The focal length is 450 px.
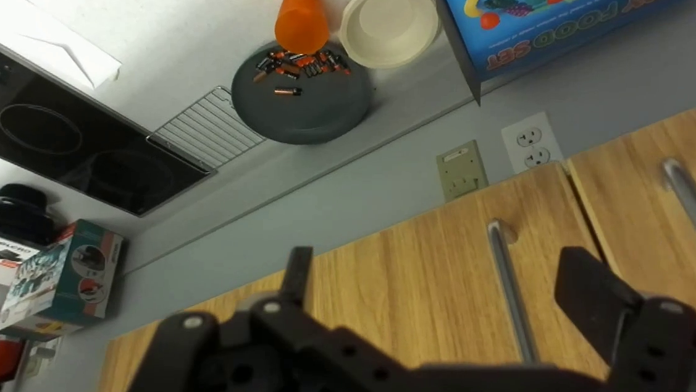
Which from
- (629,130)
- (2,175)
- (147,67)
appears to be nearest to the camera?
(629,130)

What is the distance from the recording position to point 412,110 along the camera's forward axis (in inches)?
33.36

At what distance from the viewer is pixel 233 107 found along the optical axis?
85.1 centimetres

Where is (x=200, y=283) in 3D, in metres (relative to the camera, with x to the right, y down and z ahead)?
(-0.334, 0.198, 1.018)

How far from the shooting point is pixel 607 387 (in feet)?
0.26

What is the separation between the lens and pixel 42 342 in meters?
1.33

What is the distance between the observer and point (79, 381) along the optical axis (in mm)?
1133

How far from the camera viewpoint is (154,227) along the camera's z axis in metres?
1.22

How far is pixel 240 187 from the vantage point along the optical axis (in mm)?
1064

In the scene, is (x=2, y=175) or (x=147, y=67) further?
(x=2, y=175)

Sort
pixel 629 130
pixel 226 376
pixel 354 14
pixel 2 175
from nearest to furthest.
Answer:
pixel 226 376 → pixel 629 130 → pixel 354 14 → pixel 2 175

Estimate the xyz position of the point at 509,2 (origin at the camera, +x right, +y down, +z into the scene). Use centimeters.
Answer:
(19.3, -23.2, 54.9)

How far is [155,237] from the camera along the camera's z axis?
1.20 m

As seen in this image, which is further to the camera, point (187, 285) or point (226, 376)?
point (187, 285)

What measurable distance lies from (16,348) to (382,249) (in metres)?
1.51

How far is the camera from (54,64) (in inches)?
30.73

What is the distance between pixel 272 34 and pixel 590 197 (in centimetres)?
64.9

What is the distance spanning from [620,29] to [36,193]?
1223 mm

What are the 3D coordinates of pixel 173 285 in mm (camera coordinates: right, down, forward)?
(-415, 214, 1070)

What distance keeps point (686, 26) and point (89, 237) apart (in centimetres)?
129.5

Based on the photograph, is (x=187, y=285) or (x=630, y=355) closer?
(x=630, y=355)

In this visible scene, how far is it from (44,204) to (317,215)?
70.6 centimetres

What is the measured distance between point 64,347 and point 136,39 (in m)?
0.94
